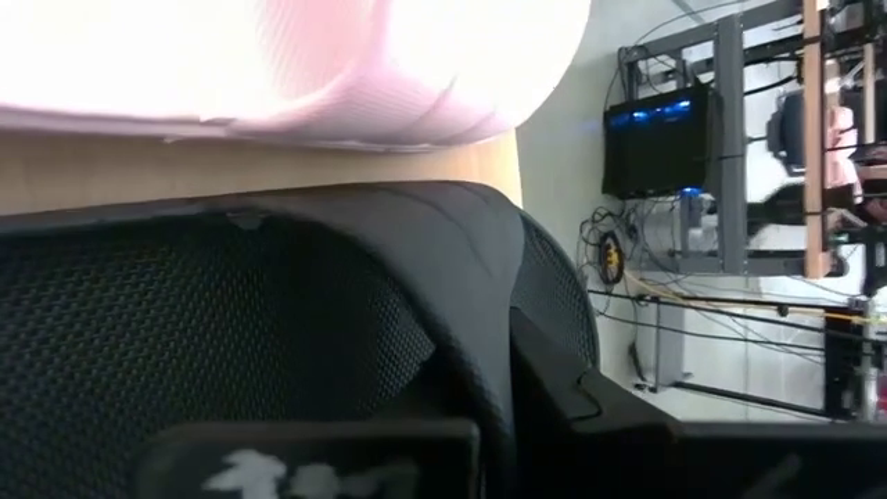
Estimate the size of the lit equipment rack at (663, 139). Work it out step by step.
Physical size ≈ 48.5 cm
Edge pixels: (661, 93), (661, 196)
Size in the image = 196 - 93 = 103 px
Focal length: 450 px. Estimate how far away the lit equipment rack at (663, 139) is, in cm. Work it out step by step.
Depth = focal length · physical size / size in the image = 450 · 48.5 / 103 = 211.9 cm
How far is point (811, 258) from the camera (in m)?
1.913
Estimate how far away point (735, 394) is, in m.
2.399
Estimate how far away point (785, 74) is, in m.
2.154
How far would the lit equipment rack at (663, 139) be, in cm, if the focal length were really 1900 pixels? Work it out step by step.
Depth = focal length · physical size / size in the image = 1900 · 48.5 / 103 = 894.7 cm
